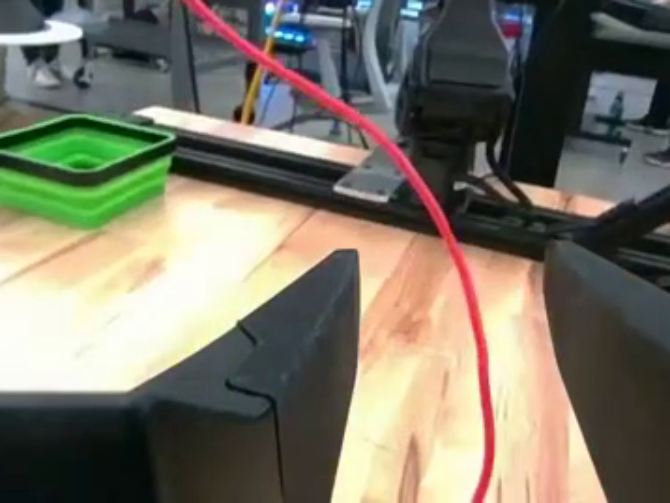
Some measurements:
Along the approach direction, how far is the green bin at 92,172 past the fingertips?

0.314 m.

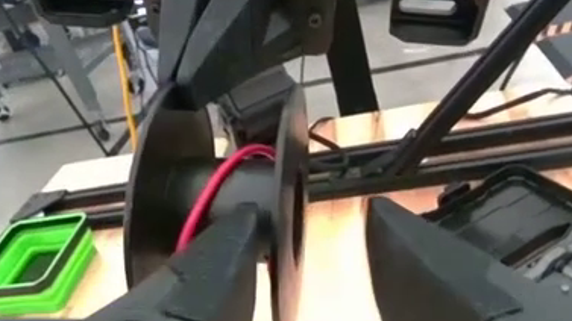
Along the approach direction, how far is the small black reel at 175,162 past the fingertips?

0.017 m.

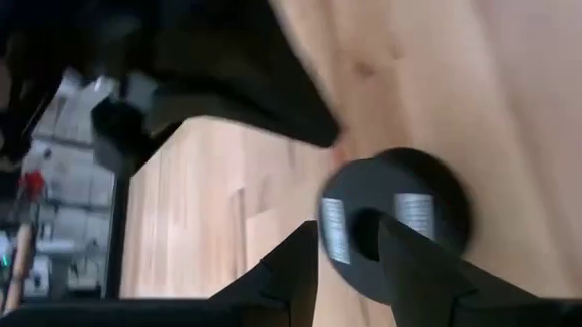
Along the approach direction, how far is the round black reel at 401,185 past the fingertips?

0.036 m.

